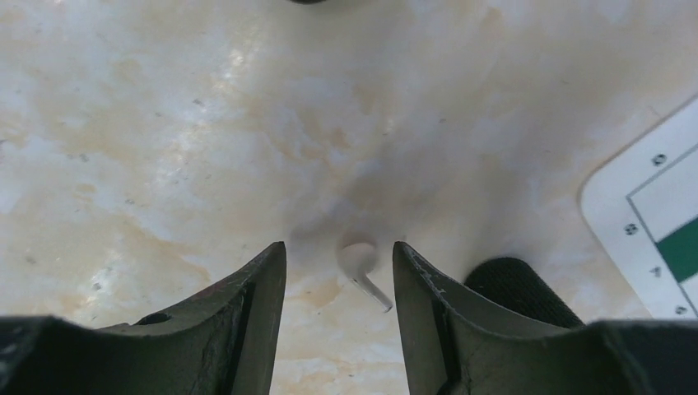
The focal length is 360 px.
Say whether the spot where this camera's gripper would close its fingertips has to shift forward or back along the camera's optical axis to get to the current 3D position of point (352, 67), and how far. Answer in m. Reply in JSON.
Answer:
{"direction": "back", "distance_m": 0.020}

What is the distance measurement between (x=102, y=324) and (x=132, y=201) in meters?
0.07

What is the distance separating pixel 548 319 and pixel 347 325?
91 millimetres

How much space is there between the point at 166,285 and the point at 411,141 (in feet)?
0.41

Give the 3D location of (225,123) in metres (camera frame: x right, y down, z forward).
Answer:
(-0.047, -0.028, 0.133)

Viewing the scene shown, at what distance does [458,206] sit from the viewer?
0.16 metres

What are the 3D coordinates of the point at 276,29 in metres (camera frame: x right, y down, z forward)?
(-0.025, -0.058, 0.121)

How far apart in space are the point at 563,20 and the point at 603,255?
11.7 cm

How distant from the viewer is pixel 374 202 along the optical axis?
153mm

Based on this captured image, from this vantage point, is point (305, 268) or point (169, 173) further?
point (305, 268)

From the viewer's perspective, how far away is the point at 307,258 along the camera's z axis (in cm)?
16.2

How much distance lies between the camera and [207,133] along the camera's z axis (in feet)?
0.44

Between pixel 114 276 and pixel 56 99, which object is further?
pixel 114 276

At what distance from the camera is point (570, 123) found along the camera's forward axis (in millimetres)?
147

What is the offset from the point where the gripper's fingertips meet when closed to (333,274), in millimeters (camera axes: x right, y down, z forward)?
(-3, 14, 18)

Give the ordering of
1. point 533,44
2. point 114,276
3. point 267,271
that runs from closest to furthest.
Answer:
point 267,271, point 533,44, point 114,276

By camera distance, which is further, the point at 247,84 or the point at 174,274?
the point at 174,274

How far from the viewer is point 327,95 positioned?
5.21 inches

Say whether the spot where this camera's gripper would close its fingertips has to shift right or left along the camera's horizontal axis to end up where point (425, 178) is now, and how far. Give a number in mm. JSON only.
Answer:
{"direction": "right", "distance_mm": 36}

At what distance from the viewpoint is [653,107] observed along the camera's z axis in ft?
0.48

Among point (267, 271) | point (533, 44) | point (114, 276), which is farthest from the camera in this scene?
point (114, 276)

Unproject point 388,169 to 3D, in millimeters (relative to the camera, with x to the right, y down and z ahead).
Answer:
(16, -13, 147)

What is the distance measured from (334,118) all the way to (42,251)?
13.4 cm

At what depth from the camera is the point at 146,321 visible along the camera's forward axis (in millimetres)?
70

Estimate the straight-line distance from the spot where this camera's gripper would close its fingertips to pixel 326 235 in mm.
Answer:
12

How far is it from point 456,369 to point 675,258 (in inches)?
7.45

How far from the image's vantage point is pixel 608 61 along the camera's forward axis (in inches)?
5.40
